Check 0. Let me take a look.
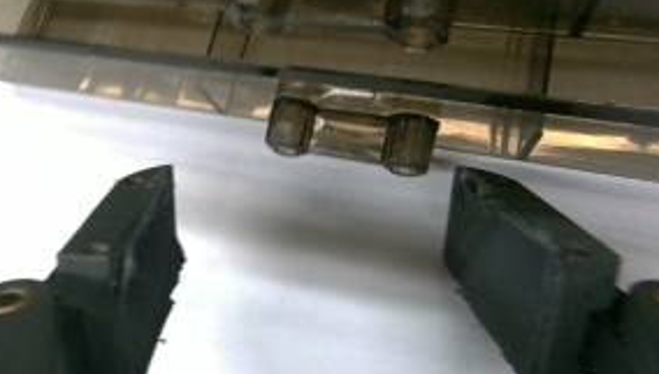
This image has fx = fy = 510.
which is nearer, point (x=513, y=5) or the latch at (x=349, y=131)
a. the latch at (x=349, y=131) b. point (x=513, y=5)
b
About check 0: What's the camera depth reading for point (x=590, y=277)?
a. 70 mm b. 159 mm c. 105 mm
a
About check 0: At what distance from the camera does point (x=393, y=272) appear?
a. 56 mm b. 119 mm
b
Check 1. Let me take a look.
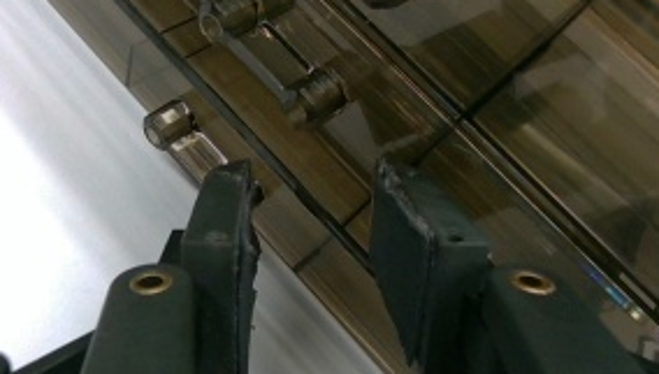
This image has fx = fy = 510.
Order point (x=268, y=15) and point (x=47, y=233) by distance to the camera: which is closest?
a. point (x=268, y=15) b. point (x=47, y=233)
a
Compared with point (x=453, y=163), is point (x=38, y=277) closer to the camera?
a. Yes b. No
b
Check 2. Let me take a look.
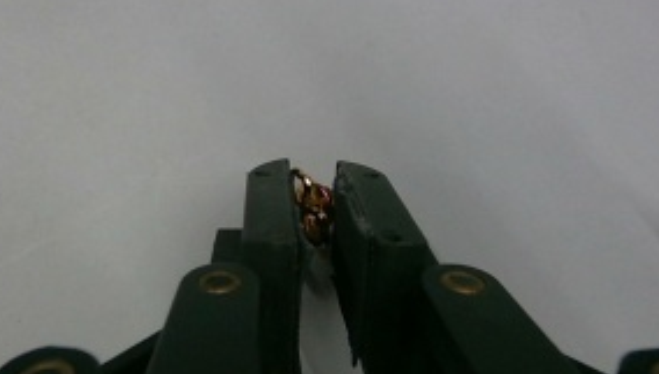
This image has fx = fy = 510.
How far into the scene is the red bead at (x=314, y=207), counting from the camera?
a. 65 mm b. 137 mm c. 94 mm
c
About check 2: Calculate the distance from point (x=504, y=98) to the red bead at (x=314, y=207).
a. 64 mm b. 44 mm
a
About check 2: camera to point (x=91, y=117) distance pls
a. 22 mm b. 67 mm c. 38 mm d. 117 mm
d
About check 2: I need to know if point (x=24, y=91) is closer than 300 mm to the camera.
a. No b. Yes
b
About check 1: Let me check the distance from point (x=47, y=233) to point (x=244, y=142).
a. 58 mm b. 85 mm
a
